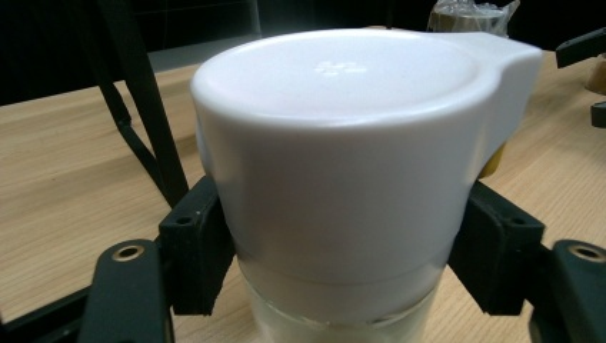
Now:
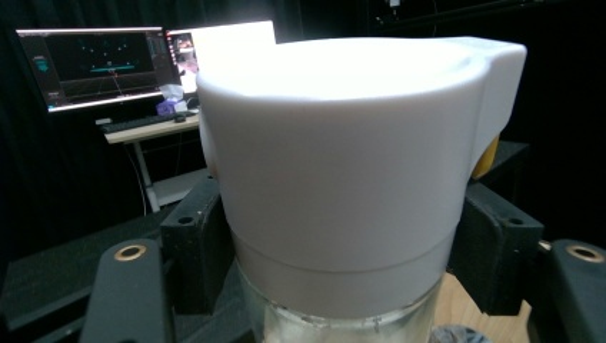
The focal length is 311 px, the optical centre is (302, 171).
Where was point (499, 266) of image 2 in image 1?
on the gripper
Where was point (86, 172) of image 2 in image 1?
[64, 36]
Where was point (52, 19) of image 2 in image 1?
out of view
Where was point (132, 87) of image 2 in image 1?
out of view
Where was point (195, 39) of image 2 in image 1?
out of view
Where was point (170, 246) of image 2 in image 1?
on the gripper
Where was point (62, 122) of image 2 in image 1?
out of view
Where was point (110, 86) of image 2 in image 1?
out of view
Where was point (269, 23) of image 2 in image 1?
out of view
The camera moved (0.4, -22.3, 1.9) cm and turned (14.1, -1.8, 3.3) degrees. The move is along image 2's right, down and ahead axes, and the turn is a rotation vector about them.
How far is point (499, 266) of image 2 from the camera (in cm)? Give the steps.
Same point in image 1: it moves with the camera, so can't triangulate
Depth ~ 6.5 cm
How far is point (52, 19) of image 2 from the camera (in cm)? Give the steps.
Same point in image 1: out of view, so can't triangulate
Depth ~ 154.5 cm
